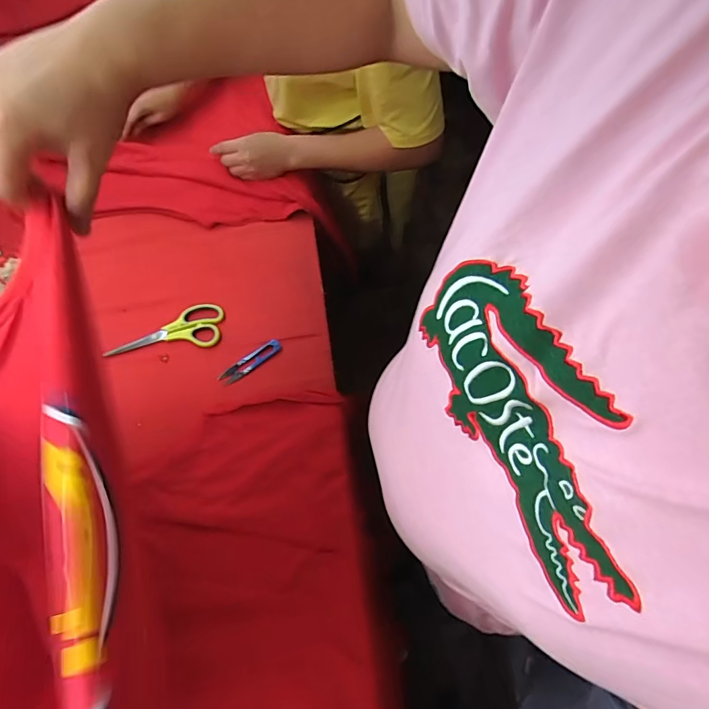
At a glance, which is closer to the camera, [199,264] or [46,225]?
[46,225]

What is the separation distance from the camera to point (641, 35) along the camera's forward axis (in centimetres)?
19.4

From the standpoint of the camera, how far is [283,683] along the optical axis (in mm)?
521

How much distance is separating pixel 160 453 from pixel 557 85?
0.61 m

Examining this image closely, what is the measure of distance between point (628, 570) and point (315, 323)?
0.56m

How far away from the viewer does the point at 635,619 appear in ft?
0.66

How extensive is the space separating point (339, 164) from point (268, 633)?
687mm

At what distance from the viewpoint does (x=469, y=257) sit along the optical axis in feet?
0.90

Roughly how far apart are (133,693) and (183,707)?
5.8cm

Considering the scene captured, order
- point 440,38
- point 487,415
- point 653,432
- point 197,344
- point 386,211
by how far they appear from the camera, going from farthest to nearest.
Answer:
point 386,211 → point 197,344 → point 440,38 → point 487,415 → point 653,432

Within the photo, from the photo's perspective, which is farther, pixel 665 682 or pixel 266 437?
pixel 266 437

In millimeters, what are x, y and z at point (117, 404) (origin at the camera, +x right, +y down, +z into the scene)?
(-353, 75, 657)

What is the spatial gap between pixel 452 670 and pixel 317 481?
30.26 inches

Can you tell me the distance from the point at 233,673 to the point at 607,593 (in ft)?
1.61

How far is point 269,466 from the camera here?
615 millimetres

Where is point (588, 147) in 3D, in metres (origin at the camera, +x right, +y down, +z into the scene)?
(0.113, -0.100, 0.213)

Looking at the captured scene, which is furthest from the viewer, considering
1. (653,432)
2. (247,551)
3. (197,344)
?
(197,344)

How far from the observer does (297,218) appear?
76.7 centimetres

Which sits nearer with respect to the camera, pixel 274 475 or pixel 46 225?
pixel 46 225

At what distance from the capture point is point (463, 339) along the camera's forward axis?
0.28m

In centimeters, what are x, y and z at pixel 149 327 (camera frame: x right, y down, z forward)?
(-32.9, -4.4, 70.9)

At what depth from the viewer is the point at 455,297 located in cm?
28.8

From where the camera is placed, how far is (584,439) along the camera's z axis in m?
0.22
